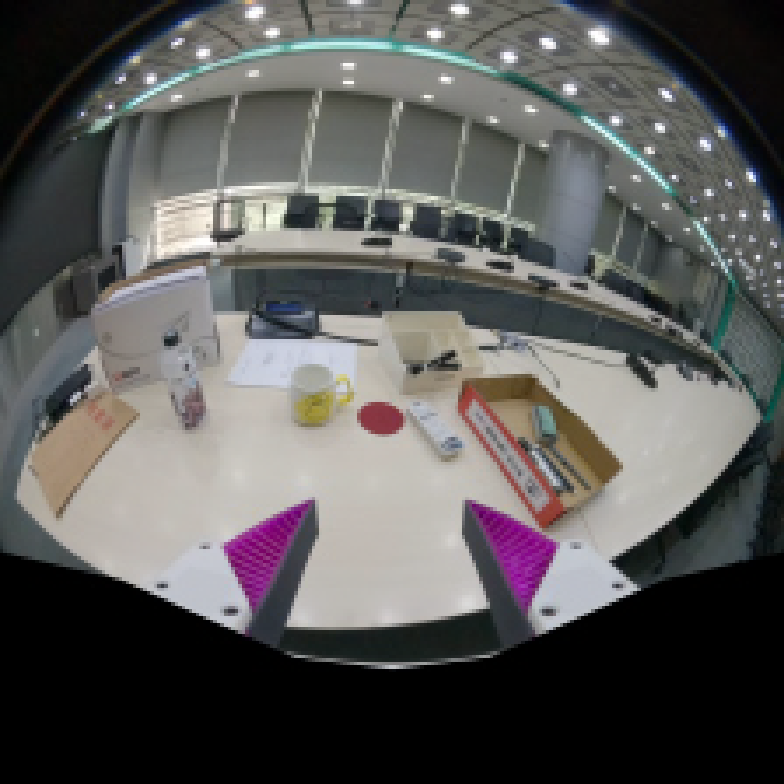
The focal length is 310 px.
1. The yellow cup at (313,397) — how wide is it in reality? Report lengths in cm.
9.6 centimetres
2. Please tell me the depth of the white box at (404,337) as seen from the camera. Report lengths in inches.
28.5 inches
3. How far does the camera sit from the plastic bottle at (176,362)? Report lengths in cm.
40.2 centimetres
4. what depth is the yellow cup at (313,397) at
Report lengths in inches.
20.1 inches
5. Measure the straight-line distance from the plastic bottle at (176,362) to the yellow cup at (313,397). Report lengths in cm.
24.7 centimetres
